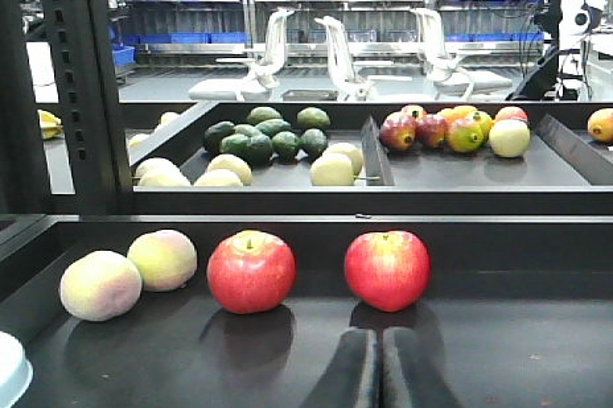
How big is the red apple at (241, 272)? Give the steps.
Physical size ≈ 9.6 cm
Endpoints: (208, 272), (295, 272)
Size in the image = 295 − 208 = 87 px
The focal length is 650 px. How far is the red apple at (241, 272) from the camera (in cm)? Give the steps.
Distance = focal length × physical size / size in the image = 650 × 9.6 / 87 = 71.7 cm
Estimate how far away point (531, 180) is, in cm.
123.0
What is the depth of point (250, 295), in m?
0.715
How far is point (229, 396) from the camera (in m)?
0.603
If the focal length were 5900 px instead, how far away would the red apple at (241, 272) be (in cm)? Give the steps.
Distance = focal length × physical size / size in the image = 5900 × 9.6 / 87 = 651.0 cm
